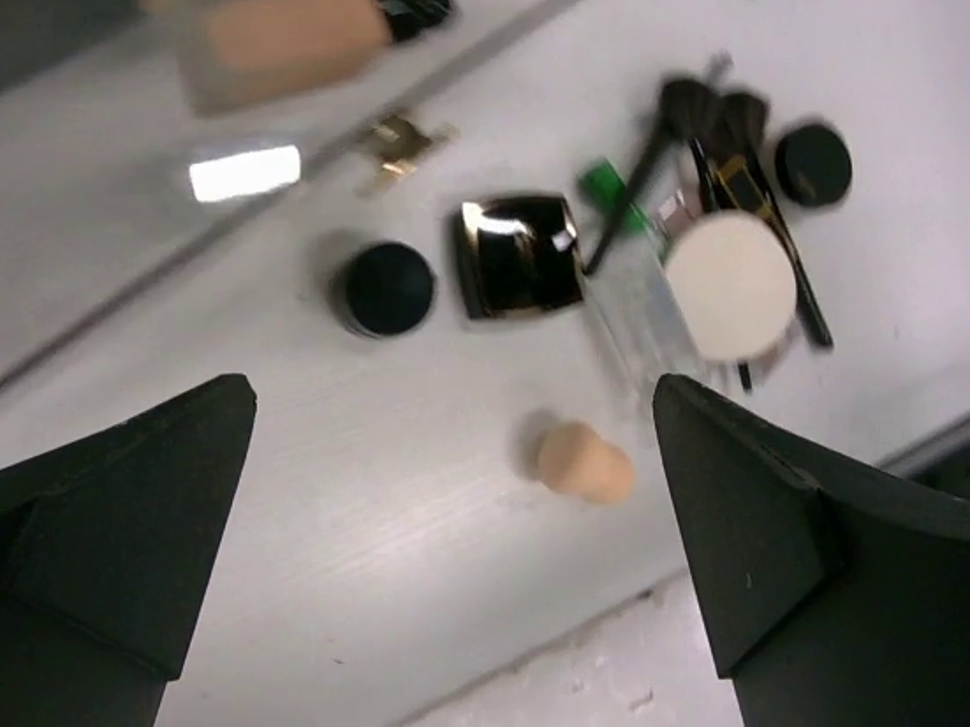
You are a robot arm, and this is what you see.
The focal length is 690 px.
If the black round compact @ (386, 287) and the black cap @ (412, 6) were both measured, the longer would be the black round compact.
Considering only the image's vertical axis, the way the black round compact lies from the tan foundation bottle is down.
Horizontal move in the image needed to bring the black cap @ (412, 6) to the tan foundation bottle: left.
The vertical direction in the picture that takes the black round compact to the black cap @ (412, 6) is up.
